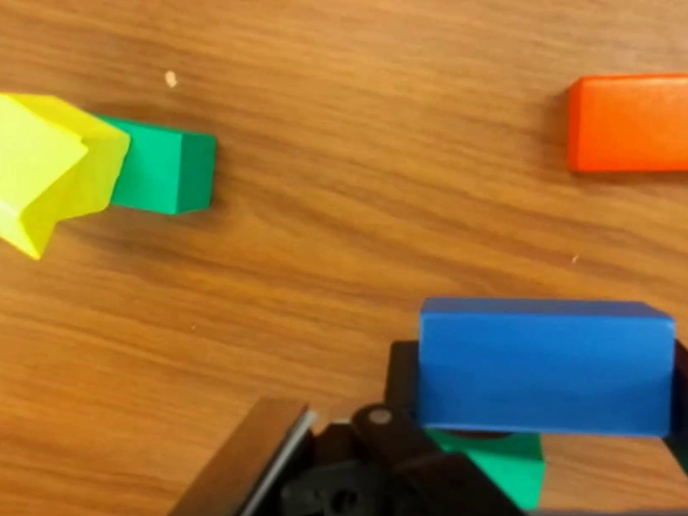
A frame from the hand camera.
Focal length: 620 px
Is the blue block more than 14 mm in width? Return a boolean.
true
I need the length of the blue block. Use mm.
approximately 60 mm
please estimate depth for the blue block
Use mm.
approximately 152 mm
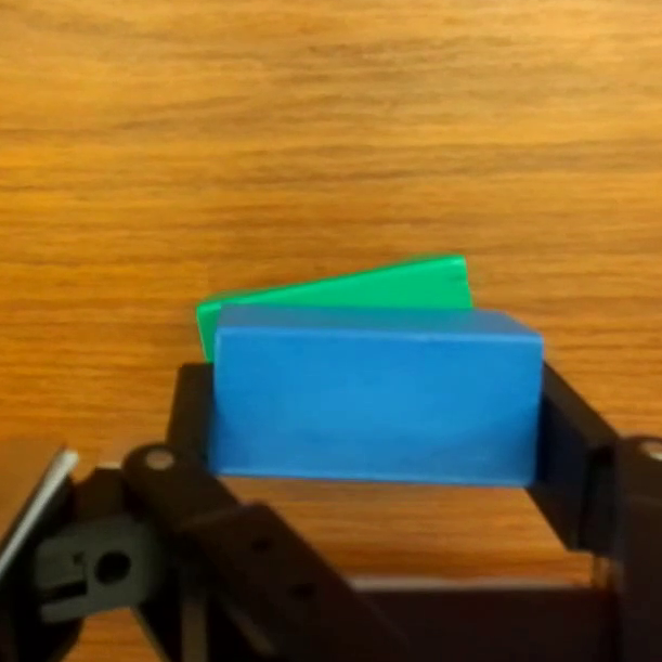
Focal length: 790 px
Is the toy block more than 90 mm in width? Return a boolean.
false
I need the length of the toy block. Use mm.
approximately 61 mm
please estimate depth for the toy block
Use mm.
approximately 151 mm
